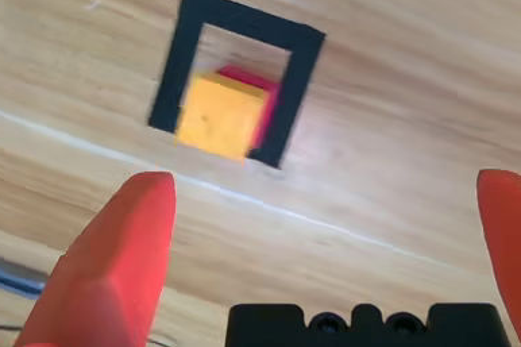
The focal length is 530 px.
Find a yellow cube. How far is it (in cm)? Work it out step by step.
Location: (222, 114)
Opposite edges: (185, 103), (259, 128)
Size in pixels = √((259 - 185)² + (128 - 103)²) = 78 px
Physical size ≈ 4.5 cm
Distance from the camera = focal length · physical size / size in pixels = 530 · 4.5 / 78 = 30.6 cm
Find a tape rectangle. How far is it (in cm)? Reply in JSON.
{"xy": [176, 61], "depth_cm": 37.1}
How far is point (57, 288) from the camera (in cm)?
9.6
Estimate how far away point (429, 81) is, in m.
0.367
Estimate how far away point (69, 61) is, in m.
0.374
